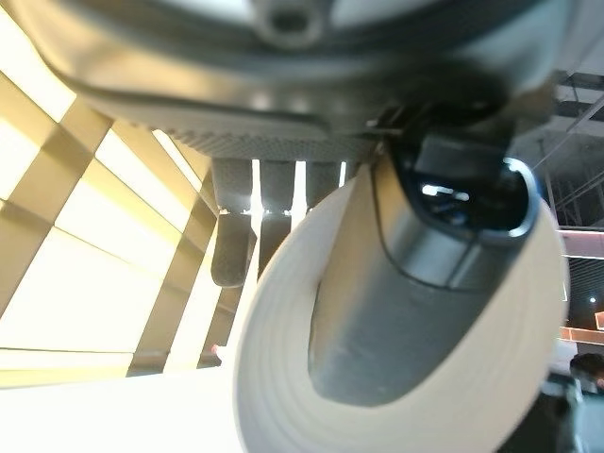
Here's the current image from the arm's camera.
Given point 124,92 and point 263,336, the farther one from the lens is point 263,336.
In the depth comparison of point 332,209 and point 240,75, the closer one is point 240,75.
Measured from the camera, point 461,310 is 2.6 in away.
The estimated depth of point 367,263 from the camera is 2.7 in.
Measured from the camera, point 189,72 is 2.4 in away.
A straight line from point 263,336 to point 240,75 would be 3.2 in long.
Straight-line distance, point 367,263 to point 124,92: 2.8 in.
